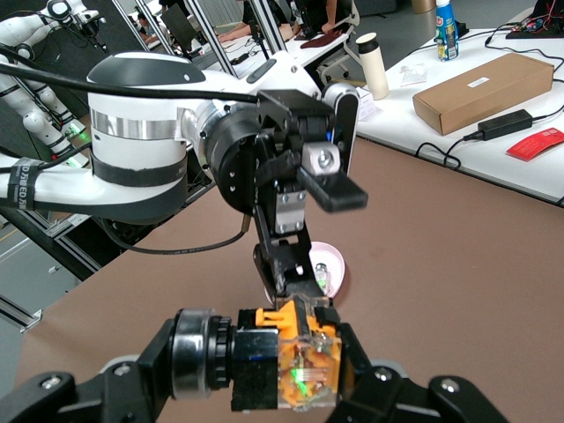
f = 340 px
> Along the viewing direction, how far away is point (363, 105) (m)? Round it.
Around 1.18 meters.
> What's the distance from my viewpoint to point (330, 94) (m)? Round it.
Around 0.30 meters.
> Compute the depth of point (305, 266) in camera coordinates. Measure in m. Round it.
Around 0.34 meters.
> What's the as-the-crow-flies distance from point (363, 105) to point (118, 204) (m)? Round it.
Around 1.00 meters.
> What's the range from the camera to point (384, 98) (m)? Round it.
Around 1.24 meters.
